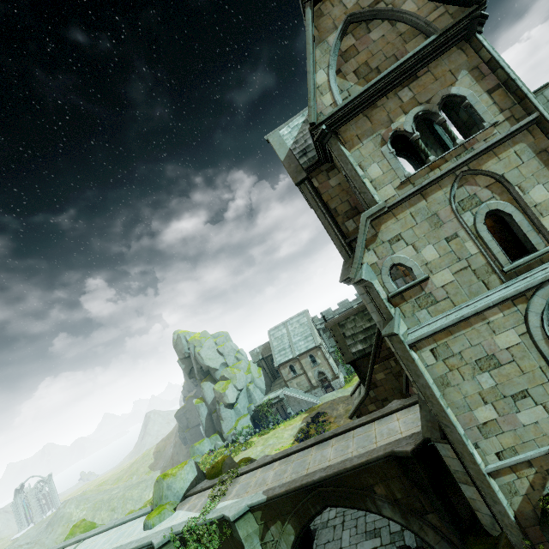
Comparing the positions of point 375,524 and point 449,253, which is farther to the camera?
point 375,524

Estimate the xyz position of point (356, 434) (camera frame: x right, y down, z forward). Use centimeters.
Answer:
(451, 880, 1510)

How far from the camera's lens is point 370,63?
10508mm

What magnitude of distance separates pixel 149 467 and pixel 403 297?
83.5 m

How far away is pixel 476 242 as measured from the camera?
30.6 ft

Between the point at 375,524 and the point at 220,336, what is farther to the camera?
the point at 220,336

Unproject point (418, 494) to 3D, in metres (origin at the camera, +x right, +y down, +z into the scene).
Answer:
(6.08, 9.31, 11.61)

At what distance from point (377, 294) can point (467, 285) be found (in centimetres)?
294

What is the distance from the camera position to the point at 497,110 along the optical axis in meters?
9.26

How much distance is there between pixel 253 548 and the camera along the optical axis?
44.0ft

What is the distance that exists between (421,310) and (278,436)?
34625 mm

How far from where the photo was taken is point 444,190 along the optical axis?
380 inches

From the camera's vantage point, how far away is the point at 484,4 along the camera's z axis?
9109mm

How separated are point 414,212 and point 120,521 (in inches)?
1120

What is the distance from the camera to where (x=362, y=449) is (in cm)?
1341

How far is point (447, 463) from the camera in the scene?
36.2ft

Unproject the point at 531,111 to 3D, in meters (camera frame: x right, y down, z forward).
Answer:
(8.34, -5.28, 8.91)

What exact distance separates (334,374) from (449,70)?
41.7 m

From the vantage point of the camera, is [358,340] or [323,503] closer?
[323,503]

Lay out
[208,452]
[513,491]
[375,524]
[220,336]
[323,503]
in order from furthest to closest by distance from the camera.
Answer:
[220,336] → [208,452] → [375,524] → [323,503] → [513,491]

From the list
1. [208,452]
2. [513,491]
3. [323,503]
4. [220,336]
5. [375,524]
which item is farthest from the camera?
[220,336]

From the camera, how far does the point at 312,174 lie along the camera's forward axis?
13.5 m

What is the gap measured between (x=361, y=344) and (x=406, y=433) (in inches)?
320
